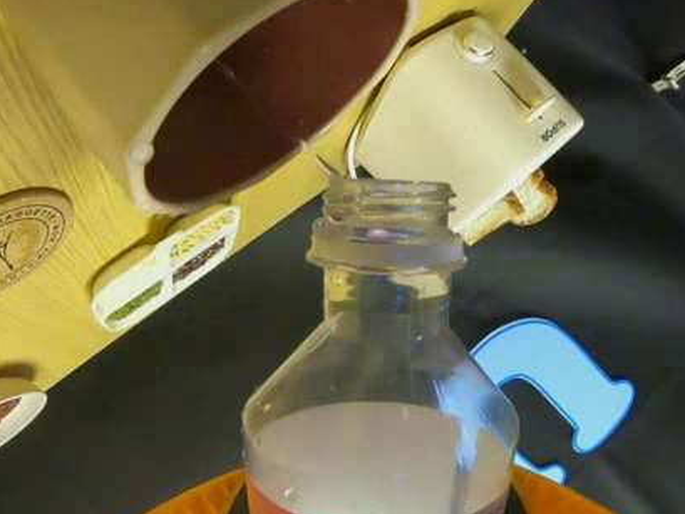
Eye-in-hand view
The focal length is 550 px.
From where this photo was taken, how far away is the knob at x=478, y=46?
43.3 cm
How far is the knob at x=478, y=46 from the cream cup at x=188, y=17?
43.0 cm
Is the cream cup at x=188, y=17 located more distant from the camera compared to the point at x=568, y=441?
no
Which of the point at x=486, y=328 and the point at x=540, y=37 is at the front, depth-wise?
the point at x=486, y=328
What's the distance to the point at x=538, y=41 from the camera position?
102.9 cm
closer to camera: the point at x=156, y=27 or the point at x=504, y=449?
the point at x=156, y=27
